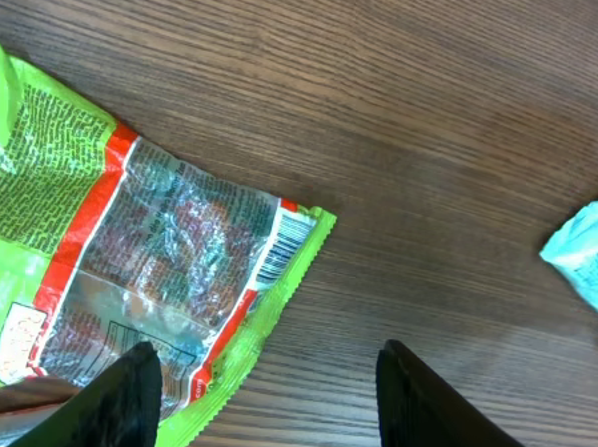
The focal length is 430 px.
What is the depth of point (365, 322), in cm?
23.6
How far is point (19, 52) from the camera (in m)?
0.171
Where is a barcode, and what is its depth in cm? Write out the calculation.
Pixel: (295, 224)
Edges: (273, 282), (298, 215)
Apparent size = √((298 − 273)² + (282 − 215)²) = 72 px
Real size ≈ 3.2 cm
Distance = focal length × real size ÷ apparent size = 430 × 3.2 ÷ 72 = 19.1 cm
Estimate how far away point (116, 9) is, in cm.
17.6
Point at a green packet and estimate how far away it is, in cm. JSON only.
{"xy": [52, 246], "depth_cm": 16.2}
